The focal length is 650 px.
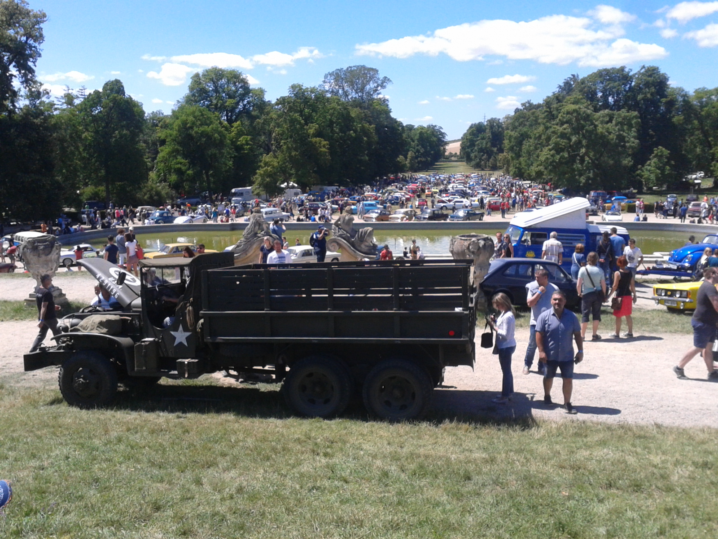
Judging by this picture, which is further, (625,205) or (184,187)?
(184,187)

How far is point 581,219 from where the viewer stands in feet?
67.3

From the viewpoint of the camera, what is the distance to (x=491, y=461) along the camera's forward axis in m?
6.52

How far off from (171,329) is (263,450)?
2.63 meters

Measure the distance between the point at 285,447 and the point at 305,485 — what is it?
1091 millimetres

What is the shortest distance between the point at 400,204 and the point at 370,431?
210ft

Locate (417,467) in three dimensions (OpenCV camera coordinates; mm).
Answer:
(573, 1934, 6359)

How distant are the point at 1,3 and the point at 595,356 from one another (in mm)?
50176

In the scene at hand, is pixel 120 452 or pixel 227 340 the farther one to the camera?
pixel 227 340

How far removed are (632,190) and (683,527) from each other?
79351 millimetres

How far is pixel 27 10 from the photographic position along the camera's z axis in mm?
47250

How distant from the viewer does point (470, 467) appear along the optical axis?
20.7 ft

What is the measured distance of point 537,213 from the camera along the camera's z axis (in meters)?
21.2

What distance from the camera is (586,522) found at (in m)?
5.10

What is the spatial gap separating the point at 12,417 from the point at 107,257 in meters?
12.7

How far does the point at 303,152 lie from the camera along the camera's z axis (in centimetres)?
7950

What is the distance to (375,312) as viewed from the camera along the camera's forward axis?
26.2 ft

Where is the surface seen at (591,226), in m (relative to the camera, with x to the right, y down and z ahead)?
(7.52, -1.38, 21.00)

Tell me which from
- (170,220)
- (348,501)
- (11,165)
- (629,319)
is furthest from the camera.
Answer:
(170,220)

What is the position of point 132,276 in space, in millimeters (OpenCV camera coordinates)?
(-3404, 111, 9773)

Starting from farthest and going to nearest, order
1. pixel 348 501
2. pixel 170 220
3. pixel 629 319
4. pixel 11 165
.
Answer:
pixel 170 220 → pixel 11 165 → pixel 629 319 → pixel 348 501

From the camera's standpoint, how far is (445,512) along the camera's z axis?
5332mm

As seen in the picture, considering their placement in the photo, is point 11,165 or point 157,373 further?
point 11,165
